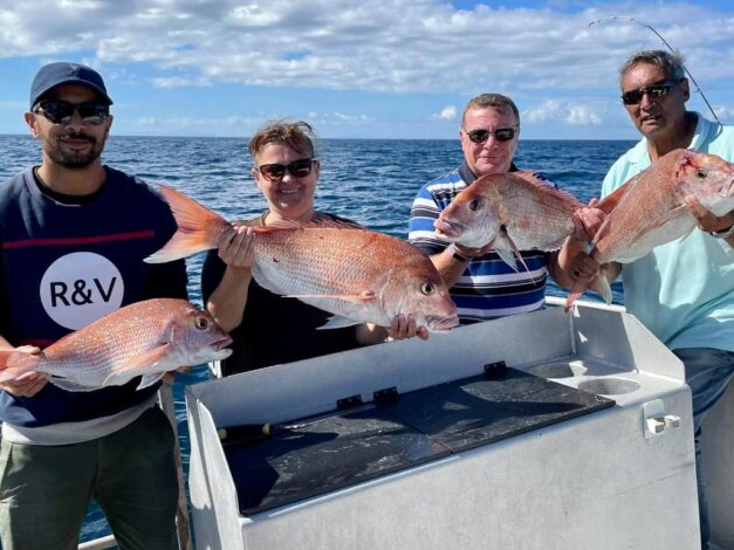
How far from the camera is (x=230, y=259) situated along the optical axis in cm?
277

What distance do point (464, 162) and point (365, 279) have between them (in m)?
1.33

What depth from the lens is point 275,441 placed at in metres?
2.46

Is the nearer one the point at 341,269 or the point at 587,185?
the point at 341,269

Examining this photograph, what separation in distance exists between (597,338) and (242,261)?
165cm

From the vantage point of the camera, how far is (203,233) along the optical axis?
2678mm

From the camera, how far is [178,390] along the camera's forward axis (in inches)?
295

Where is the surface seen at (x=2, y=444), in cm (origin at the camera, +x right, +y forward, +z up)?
(-144, 281, -67)

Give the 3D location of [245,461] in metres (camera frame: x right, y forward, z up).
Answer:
(-0.40, 2.30, -0.61)

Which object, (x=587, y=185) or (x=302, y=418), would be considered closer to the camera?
(x=302, y=418)

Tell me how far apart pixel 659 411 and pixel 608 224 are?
32.2 inches

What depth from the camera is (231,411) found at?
2.63m

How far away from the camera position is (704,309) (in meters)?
3.24

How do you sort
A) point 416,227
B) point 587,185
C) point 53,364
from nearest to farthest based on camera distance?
point 53,364, point 416,227, point 587,185

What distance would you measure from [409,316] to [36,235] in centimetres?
146

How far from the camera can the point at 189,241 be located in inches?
105

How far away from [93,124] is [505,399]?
195 centimetres

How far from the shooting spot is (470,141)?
11.6 feet

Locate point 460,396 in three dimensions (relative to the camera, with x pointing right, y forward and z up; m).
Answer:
(0.37, 2.77, -0.48)

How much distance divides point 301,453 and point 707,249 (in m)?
2.12

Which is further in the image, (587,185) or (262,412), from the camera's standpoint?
(587,185)

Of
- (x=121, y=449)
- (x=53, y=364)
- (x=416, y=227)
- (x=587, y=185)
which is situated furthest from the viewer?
(x=587, y=185)

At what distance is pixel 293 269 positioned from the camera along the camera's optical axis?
2.69 meters
